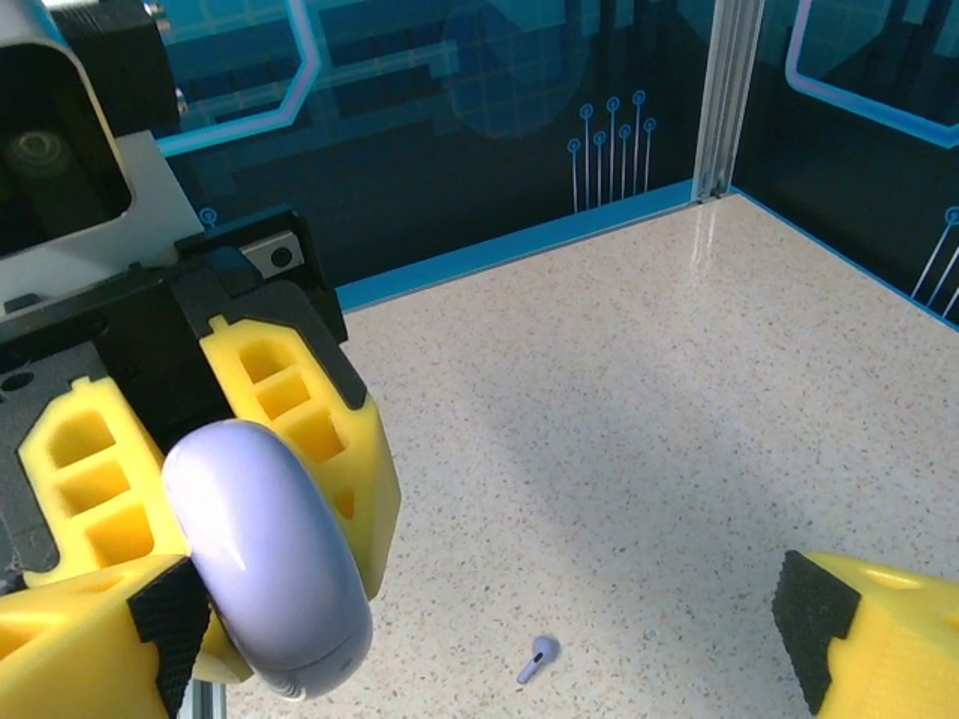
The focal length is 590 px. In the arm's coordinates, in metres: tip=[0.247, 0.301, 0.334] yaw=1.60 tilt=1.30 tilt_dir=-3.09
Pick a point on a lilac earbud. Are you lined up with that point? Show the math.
Lilac earbud: at (544, 644)
Going straight down, the gripper lands: below the picture
Error right in the picture: about 0.007 m
Error up in the picture: about 0.118 m
Picture right, in the arm's axes = (cos(yaw), sin(yaw)) = (cos(1.60), sin(1.60)) = (-0.029, 1.000)
Picture up, in the arm's axes = (-sin(yaw), cos(yaw)) = (-1.000, -0.029)
Move = error right * picture right + error up * picture up = 0.007 * (-0.029, 1.000) + 0.118 * (-1.000, -0.029) = (-0.118, 0.004) m
New position = tip + move = (0.247, 0.301) + (-0.118, 0.004) = (0.129, 0.305) m
Distance to move = sqrt((-0.118)^2 + 0.004^2) = 0.118 m
Lined up (within 0.02 m)? 0.118 >= 0.02, so no
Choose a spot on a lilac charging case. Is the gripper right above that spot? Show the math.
Lilac charging case: at (271, 554)
Going straight down, the gripper lands: below the picture
Error right in the picture: about -0.032 m
Error up in the picture: about 0.000 m
Picture right, in the arm's axes = (cos(yaw), sin(yaw)) = (cos(1.60), sin(1.60)) = (-0.029, 1.000)
Picture up, in the arm's axes = (-sin(yaw), cos(yaw)) = (-1.000, -0.029)
Move = error right * picture right + error up * picture up = -0.032 * (-0.029, 1.000) + 0.000 * (-1.000, -0.029) = (0.001, -0.032) m
New position = tip + move = (0.247, 0.301) + (0.001, -0.032) = (0.248, 0.269) m
Distance to move = sqrt(0.001^2 + (-0.032)^2) = 0.032 m
Lined up (within 0.02 m)? 0.032 >= 0.02, so no
